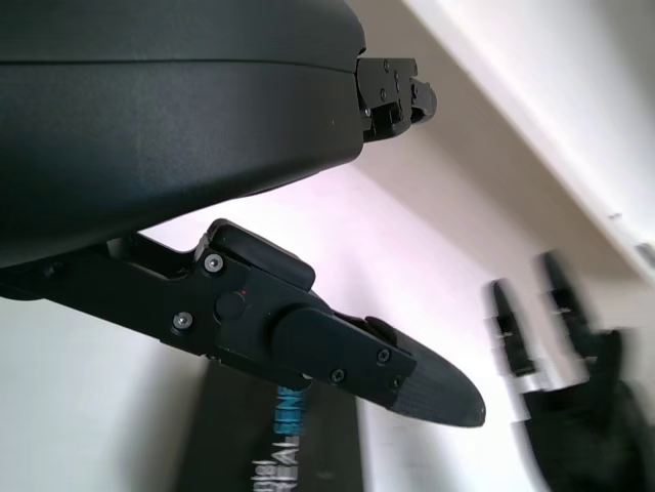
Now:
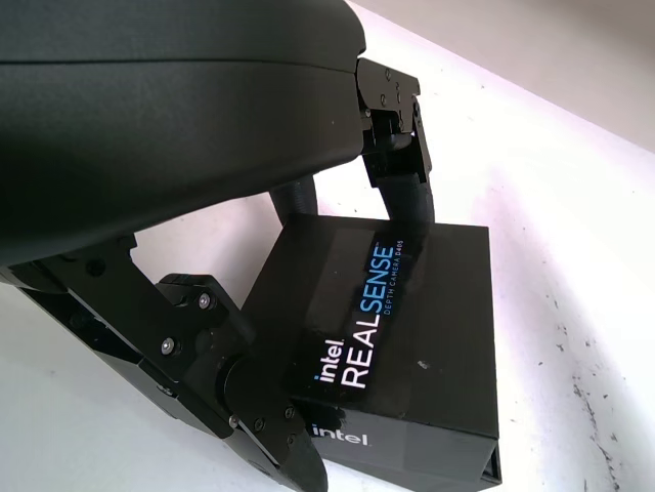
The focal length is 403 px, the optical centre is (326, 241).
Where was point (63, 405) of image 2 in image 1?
out of view
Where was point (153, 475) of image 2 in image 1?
out of view
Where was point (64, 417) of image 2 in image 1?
out of view
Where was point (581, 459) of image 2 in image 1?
out of view
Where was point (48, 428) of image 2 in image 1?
out of view
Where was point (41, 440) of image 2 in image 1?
out of view
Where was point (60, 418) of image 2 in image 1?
out of view
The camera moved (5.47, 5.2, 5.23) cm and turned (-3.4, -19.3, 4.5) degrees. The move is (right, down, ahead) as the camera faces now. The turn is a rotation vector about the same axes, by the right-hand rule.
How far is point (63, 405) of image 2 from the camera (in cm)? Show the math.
In image 1: out of view, so can't triangulate
Depth by eye ~ 15.8 cm
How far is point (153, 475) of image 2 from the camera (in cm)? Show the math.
In image 1: out of view, so can't triangulate
Depth by eye ~ 15.4 cm
